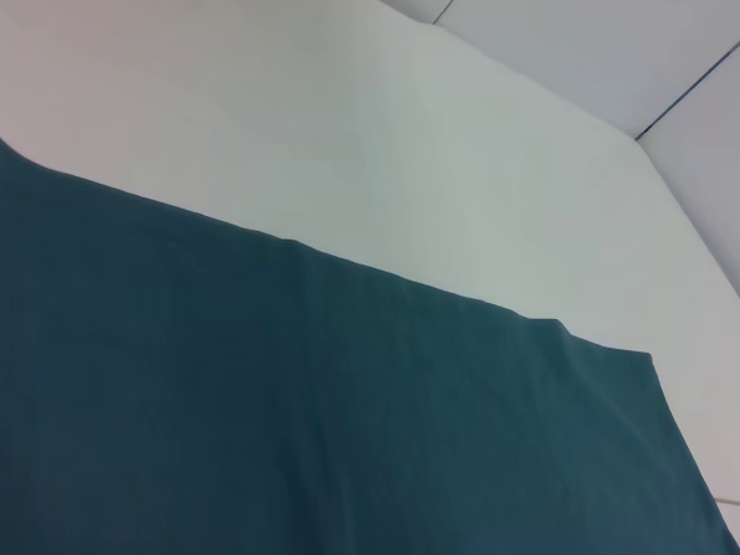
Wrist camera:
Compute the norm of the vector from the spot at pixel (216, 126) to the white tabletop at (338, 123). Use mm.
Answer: Just about 128 mm.
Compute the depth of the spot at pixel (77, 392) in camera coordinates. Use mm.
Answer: The depth is 306 mm.
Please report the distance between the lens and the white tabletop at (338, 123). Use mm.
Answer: 589 mm, roughly.
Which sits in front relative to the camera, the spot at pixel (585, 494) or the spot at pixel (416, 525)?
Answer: I'd say the spot at pixel (416, 525).
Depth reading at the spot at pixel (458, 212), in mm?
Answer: 614 mm or so.
